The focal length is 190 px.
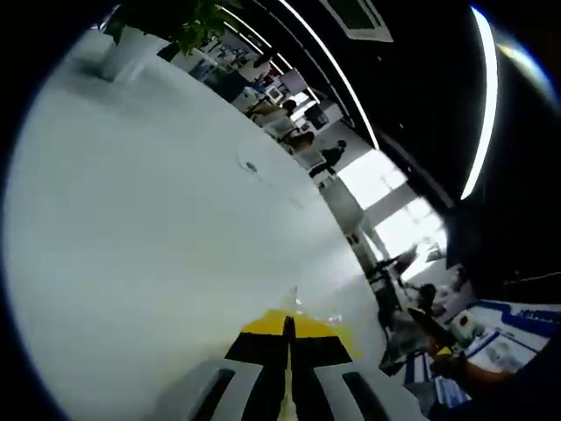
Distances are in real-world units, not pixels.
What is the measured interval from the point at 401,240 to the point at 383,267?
13.489 feet

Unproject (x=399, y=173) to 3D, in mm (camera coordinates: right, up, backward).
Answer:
(3211, 1615, -4625)

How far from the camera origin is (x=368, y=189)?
501.9cm

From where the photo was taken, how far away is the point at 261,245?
0.310 m

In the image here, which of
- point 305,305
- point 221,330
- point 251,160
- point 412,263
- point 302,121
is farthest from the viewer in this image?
point 302,121

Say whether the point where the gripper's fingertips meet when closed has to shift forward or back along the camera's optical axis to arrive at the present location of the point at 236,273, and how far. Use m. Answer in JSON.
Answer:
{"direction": "forward", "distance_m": 0.102}

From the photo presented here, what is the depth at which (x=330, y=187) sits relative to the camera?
157.2cm

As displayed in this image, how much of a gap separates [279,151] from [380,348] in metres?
1.002

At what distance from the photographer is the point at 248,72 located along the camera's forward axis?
5.774ft

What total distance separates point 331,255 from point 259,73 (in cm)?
254.2

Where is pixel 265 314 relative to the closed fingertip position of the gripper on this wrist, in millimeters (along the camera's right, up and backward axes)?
(-30, -61, -96)

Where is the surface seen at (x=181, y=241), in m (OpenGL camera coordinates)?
(-0.121, -0.015, -0.182)

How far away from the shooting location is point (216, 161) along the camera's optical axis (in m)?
0.340

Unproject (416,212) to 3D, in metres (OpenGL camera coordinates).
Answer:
(3.432, 0.419, -4.184)

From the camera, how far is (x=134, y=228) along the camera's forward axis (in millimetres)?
136

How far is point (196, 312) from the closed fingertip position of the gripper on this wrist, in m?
0.095

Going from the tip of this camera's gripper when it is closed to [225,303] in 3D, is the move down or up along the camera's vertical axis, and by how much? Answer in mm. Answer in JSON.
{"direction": "down", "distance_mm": 32}

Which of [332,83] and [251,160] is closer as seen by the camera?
[251,160]

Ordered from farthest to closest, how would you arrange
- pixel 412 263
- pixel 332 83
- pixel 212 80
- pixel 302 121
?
pixel 332 83 > pixel 302 121 > pixel 212 80 > pixel 412 263

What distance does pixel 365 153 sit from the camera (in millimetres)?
5255

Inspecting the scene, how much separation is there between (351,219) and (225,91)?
226.6 centimetres

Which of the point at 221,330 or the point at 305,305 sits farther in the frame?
the point at 305,305

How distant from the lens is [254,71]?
1773 millimetres

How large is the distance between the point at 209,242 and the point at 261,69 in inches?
104.14

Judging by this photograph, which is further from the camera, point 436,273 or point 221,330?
point 436,273

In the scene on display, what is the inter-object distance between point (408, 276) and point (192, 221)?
4720 mm

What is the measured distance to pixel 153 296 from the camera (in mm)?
121
